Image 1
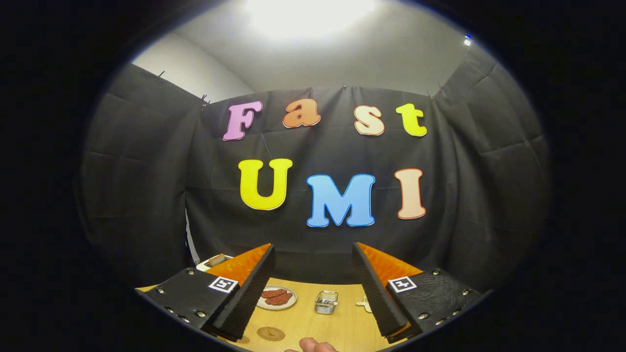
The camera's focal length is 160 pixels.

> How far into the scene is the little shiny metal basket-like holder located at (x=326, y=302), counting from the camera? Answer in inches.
18.0 inches
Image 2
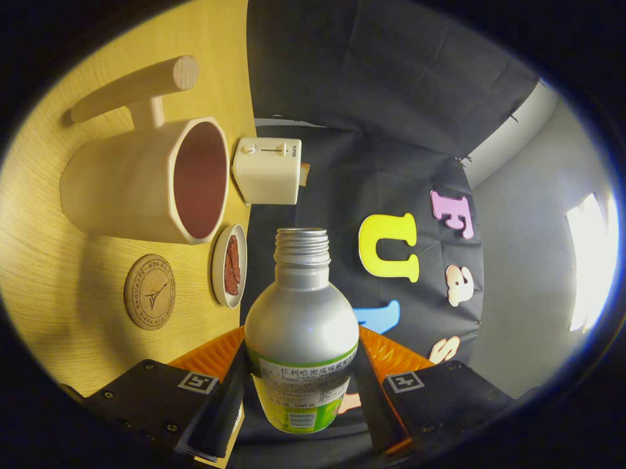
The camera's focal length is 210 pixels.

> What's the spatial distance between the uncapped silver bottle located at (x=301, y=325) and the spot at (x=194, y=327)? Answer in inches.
10.2 inches
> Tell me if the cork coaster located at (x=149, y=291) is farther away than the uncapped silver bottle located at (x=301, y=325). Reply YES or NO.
YES
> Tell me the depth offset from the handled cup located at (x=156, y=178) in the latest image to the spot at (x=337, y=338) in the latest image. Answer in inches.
1.0 inches
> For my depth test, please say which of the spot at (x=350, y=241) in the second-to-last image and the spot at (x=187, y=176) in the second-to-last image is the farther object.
the spot at (x=187, y=176) in the second-to-last image
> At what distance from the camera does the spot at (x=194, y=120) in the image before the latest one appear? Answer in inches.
36.9 inches
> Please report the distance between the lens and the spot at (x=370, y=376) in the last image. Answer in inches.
3.0 inches
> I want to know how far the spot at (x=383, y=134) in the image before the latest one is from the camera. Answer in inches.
30.7 inches
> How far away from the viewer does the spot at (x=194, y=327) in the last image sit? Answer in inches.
9.9 inches
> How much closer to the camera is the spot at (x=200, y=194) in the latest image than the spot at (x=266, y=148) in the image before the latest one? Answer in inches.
28.3 inches
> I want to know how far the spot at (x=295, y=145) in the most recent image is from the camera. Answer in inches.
17.4 inches
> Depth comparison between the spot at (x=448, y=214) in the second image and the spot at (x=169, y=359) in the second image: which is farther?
the spot at (x=448, y=214) in the second image
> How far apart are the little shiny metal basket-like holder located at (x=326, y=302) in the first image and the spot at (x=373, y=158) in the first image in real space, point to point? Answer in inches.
31.1 inches
